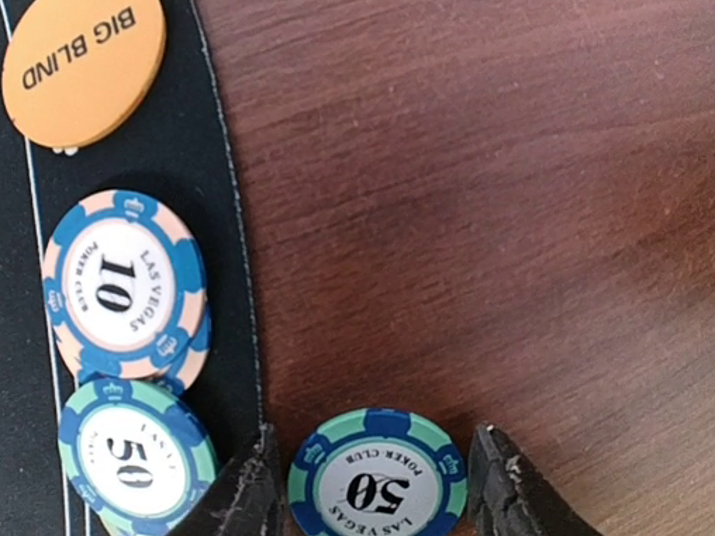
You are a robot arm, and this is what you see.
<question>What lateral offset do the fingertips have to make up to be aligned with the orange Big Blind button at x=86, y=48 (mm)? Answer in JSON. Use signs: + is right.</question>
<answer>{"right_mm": -70}</answer>
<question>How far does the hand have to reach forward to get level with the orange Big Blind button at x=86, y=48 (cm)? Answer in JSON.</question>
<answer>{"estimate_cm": 4.1}</answer>
